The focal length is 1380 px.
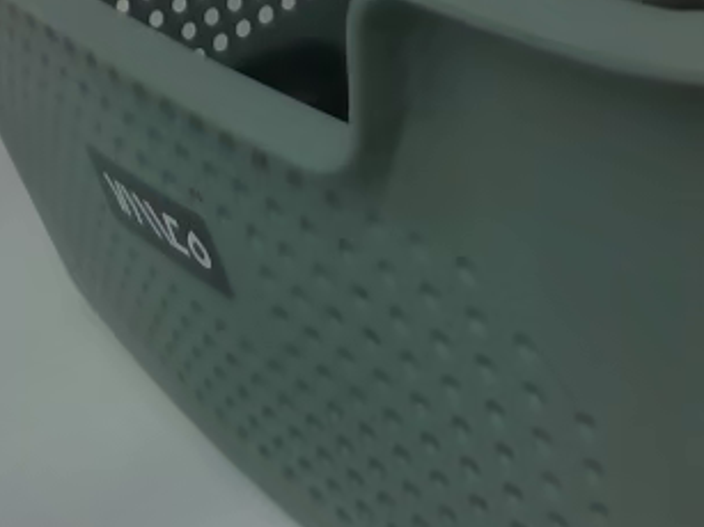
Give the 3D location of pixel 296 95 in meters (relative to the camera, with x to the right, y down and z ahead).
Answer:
(-0.020, -0.061, 0.511)

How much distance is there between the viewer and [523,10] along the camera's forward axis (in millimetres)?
153

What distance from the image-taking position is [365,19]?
176mm

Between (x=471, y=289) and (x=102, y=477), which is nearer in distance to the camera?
(x=471, y=289)

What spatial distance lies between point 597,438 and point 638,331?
2.8 centimetres

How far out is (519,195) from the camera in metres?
0.184

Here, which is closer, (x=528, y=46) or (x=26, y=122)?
(x=528, y=46)

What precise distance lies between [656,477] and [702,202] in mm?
55

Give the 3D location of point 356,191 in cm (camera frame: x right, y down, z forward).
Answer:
(0.1, -1.1, 21.8)

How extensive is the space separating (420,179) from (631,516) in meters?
0.060

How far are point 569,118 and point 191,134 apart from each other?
108 mm

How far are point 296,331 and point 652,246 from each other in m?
0.113

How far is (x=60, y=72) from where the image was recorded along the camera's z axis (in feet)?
1.008

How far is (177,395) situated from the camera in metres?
0.389

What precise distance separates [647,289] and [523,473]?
0.207 feet

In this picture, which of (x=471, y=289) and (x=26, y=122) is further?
(x=26, y=122)

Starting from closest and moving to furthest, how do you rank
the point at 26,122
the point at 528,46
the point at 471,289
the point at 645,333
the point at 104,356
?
the point at 528,46 < the point at 645,333 < the point at 471,289 < the point at 26,122 < the point at 104,356

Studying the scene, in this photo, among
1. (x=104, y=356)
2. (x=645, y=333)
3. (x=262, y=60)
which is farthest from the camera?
(x=262, y=60)

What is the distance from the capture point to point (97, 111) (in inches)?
11.75

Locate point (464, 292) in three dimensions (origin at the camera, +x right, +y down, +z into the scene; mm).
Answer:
(17, 4, 211)

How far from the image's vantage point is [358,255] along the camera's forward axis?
23.1 centimetres

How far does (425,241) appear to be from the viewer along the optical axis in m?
0.211

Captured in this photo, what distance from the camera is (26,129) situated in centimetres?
37.3
